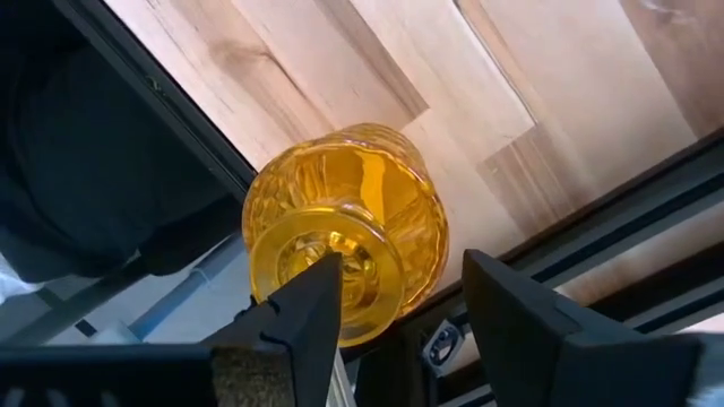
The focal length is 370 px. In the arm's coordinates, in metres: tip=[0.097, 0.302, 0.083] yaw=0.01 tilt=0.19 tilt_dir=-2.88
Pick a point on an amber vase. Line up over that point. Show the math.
Amber vase: pixel (345, 227)
Spot straight below the gripper: (404, 267)
Error right in the image ≈ -0.016 m
Error up in the image ≈ 0.016 m
Image right, in the arm's axes = (cos(yaw), sin(yaw)) = (cos(0.01), sin(0.01)) = (1.000, 0.010)
Image up, in the arm's axes = (-sin(yaw), cos(yaw)) = (-0.010, 1.000)
Move = error right × image right + error up × image up = -0.016 × (1.000, 0.010) + 0.016 × (-0.010, 1.000) = (-0.016, 0.016) m
Target = tip + move = (0.097, 0.302) + (-0.016, 0.016) = (0.081, 0.318) m
Length of the move = √((-0.016)² + 0.016²) = 0.023 m
Lined up before the move (within 0.02 m)? 0.023 ≥ 0.02, so no
